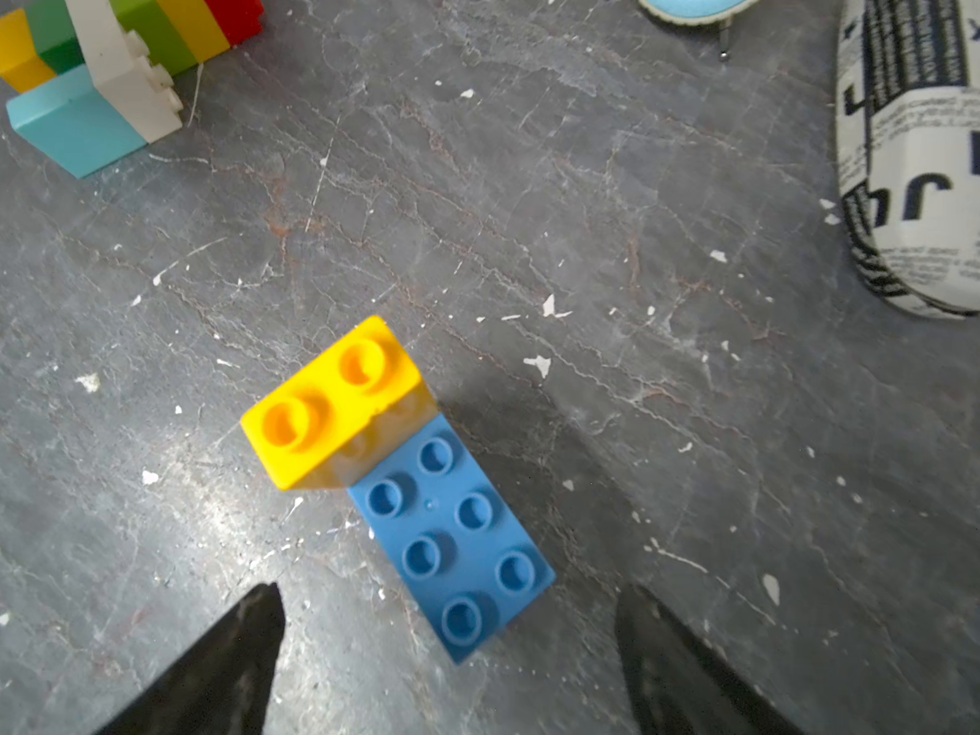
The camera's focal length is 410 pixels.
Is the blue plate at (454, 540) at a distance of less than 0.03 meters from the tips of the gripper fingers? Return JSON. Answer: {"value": true}
